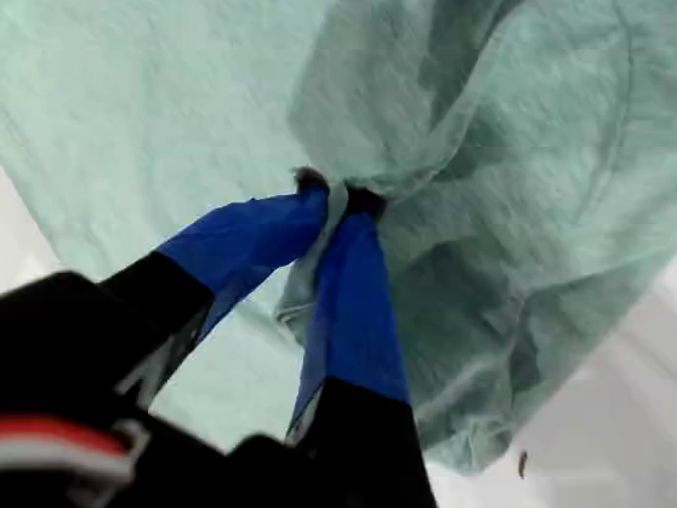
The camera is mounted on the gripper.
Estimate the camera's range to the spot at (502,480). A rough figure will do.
I'd say 229 mm.

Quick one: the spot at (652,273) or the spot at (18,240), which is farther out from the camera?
The spot at (18,240) is the farther one.

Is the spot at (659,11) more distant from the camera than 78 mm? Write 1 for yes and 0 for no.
1

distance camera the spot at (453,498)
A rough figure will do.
Around 244 mm.

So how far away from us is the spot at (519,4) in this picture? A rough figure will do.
It's roughly 162 mm from the lens.

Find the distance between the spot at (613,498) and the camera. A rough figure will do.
It's roughly 209 mm from the lens.

